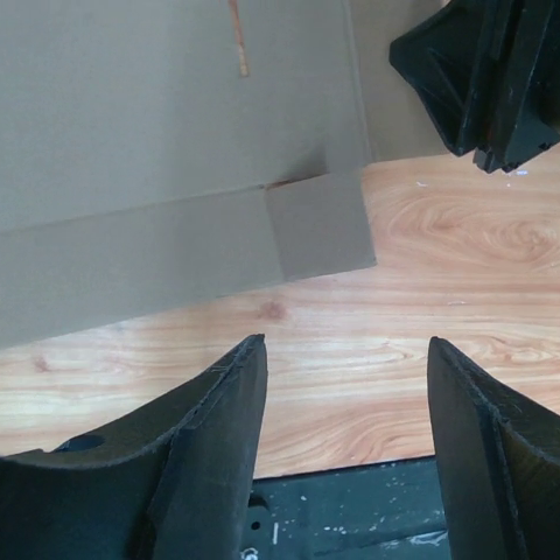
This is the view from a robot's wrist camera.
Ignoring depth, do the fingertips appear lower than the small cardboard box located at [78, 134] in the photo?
Yes.
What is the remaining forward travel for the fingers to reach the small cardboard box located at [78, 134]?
I'd say 14.3 cm.
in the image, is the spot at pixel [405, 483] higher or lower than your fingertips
In the image, the spot at pixel [405, 483] appears lower than the fingertips.
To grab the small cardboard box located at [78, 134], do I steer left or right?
My answer: left.
